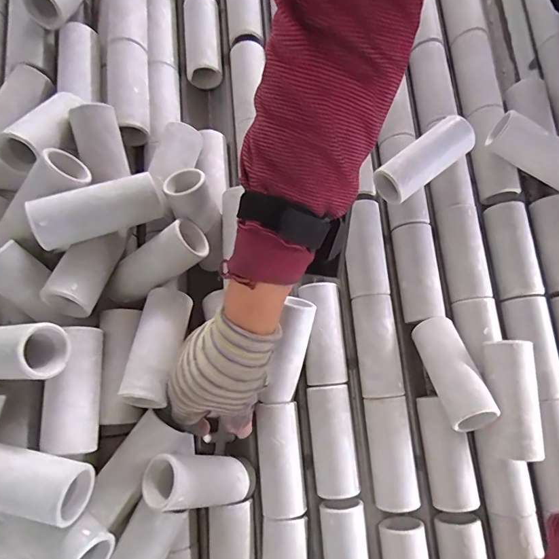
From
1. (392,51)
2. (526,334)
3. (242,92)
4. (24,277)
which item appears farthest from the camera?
(242,92)

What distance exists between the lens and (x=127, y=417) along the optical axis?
34.7 centimetres

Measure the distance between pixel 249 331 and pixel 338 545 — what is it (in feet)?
0.706

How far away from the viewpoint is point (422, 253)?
41.5 centimetres

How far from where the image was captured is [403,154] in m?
0.403

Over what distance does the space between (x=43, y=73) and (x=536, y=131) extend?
516 mm

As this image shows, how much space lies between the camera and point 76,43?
0.450m

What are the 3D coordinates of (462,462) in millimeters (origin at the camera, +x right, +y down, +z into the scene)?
(169, 169, 365)

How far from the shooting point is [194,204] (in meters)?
0.365

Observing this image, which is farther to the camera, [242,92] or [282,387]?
[242,92]

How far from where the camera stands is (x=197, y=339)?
1.089 feet

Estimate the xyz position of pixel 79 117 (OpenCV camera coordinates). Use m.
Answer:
(-0.184, -0.148, 0.383)

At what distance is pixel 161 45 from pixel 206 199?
0.232 metres

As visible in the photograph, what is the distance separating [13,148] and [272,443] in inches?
13.83

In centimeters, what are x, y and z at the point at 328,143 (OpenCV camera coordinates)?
(3.2, -8.7, 26.3)

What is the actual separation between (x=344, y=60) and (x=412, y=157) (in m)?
0.177

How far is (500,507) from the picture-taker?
1.181 ft

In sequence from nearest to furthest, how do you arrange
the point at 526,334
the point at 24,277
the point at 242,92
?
the point at 24,277 → the point at 526,334 → the point at 242,92

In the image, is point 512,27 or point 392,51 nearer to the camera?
point 392,51

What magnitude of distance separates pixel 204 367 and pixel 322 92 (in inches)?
8.15

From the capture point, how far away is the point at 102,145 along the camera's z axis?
39.3cm

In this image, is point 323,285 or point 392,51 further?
point 323,285

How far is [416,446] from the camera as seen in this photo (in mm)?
383
